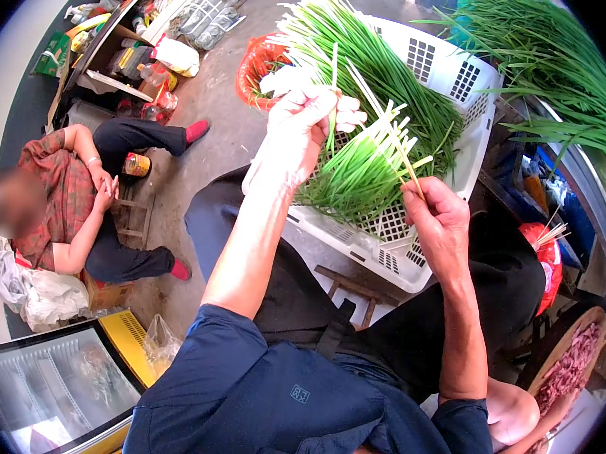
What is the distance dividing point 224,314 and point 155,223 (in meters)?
0.98

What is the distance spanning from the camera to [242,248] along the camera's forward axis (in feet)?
0.93

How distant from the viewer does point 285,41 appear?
300 mm

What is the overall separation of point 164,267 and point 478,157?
1.09 metres

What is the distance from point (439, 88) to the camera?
1.353 ft

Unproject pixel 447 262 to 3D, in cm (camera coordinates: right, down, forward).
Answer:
(15.2, 3.6, 20.9)

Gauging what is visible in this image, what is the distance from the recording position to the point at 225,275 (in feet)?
0.95

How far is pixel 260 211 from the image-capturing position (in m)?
0.27

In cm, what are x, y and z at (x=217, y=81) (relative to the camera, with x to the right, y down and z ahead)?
(-39.6, -69.7, 89.0)

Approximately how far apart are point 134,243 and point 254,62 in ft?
3.53

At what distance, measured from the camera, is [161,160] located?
0.99 m

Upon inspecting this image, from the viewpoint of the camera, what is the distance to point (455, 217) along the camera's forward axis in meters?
0.20

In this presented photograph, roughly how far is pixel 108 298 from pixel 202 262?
1.07 metres

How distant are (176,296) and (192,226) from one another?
801 mm

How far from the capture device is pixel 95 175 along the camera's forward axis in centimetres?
53.7

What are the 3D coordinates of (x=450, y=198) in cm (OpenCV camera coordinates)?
(15.3, -3.0, 20.4)

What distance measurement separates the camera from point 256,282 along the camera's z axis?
304 mm

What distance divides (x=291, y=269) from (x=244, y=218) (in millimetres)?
161
